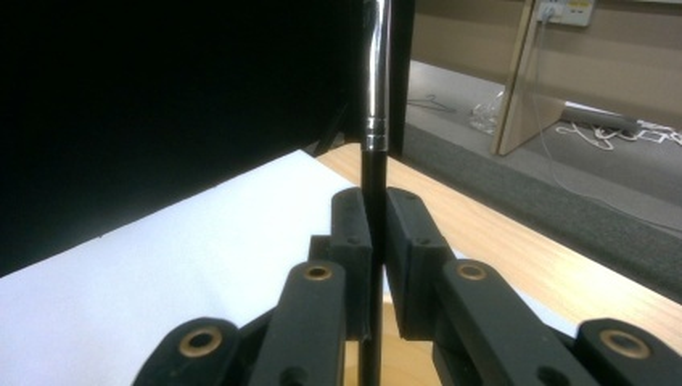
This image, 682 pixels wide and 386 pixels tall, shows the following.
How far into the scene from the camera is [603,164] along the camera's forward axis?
1631 mm

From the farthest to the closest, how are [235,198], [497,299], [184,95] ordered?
[184,95] > [235,198] > [497,299]

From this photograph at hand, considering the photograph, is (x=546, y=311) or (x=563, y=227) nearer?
(x=546, y=311)

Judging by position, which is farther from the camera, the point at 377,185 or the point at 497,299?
the point at 377,185

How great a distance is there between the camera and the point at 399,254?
7.9cm

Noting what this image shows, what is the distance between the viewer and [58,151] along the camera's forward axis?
0.52m

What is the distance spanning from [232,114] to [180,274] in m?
0.50

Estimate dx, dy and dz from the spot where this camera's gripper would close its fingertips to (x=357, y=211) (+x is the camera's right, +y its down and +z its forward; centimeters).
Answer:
(-0.5, -0.2, -2.8)

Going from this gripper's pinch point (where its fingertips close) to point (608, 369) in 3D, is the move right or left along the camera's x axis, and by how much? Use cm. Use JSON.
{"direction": "right", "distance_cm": 3.0}

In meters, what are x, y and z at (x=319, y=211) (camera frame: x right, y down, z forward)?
(-0.022, 0.020, 0.372)

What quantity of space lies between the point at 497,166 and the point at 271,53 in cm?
126.3

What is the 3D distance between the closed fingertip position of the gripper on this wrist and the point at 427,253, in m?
0.04

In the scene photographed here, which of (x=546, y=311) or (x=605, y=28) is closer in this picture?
(x=546, y=311)

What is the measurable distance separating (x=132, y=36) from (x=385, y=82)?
2.009 feet

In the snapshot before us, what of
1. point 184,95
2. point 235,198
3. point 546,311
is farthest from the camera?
point 184,95

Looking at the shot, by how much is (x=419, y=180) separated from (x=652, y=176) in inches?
66.74

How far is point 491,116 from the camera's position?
2.02 metres

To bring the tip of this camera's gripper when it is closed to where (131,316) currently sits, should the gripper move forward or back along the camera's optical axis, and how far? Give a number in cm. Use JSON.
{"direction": "forward", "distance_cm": 16.4}

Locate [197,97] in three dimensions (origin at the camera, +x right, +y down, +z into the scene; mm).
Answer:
(-274, -183, 666)

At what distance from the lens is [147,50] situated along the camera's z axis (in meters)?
0.57

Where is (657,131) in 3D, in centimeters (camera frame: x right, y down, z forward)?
(169.5, -33.1, 185.8)

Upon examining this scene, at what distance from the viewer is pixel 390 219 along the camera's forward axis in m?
0.09

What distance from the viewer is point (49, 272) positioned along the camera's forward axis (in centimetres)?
31.8

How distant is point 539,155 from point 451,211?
5.218ft

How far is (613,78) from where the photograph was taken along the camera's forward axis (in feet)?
4.13

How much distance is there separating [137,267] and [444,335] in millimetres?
325

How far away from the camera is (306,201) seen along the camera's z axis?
0.39 m
